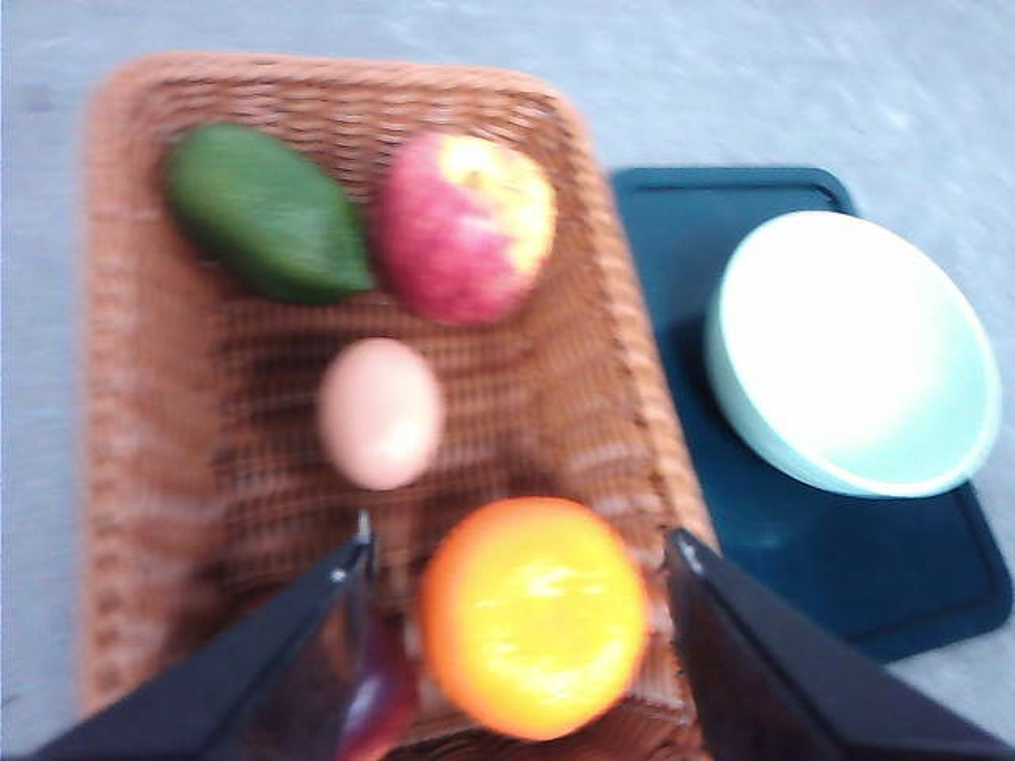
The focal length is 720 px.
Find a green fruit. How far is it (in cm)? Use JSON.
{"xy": [267, 213], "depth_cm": 26.5}
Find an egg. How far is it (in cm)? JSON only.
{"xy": [379, 411], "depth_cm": 26.0}
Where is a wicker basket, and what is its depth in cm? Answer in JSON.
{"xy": [143, 523], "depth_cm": 21.8}
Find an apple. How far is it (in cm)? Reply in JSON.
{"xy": [467, 224], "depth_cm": 26.6}
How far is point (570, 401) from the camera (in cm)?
30.6
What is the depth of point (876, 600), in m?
0.34
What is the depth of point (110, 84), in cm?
26.6
